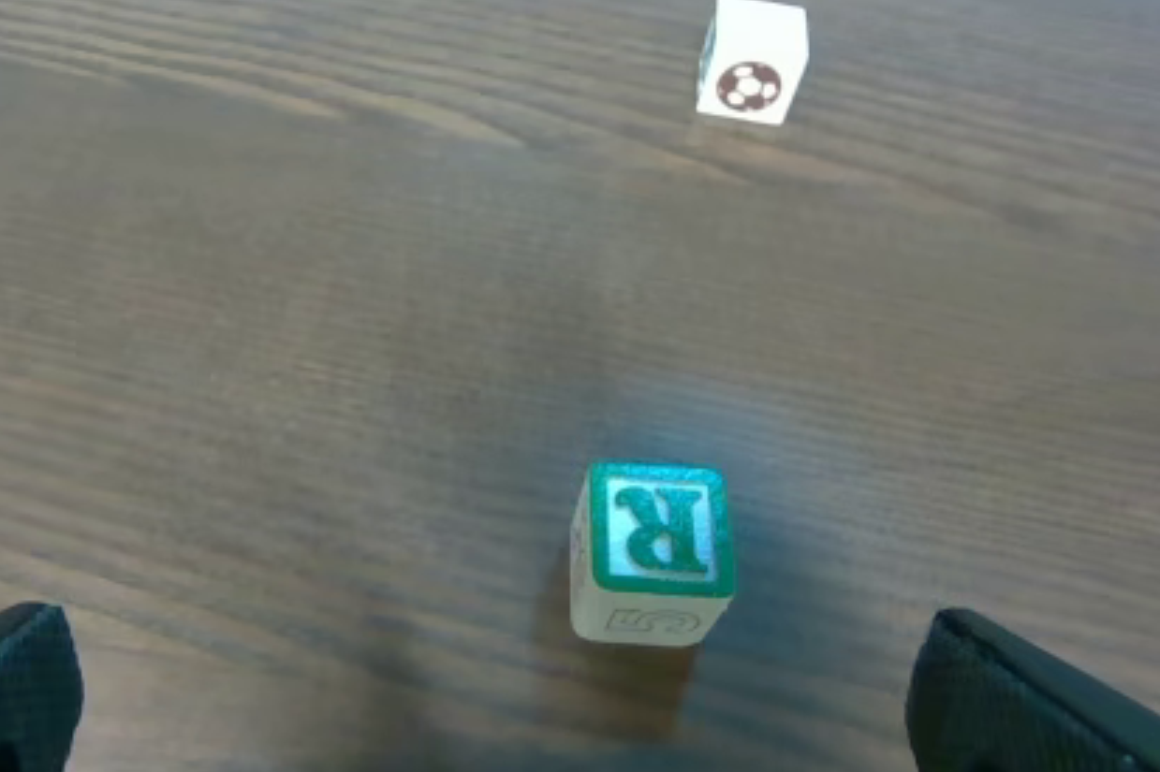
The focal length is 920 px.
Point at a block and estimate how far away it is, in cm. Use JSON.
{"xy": [756, 43], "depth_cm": 30.0}
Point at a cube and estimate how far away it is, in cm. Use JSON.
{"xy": [653, 543], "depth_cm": 19.1}
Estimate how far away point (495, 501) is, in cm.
22.8
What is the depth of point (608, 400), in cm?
24.8
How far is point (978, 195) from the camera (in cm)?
30.5
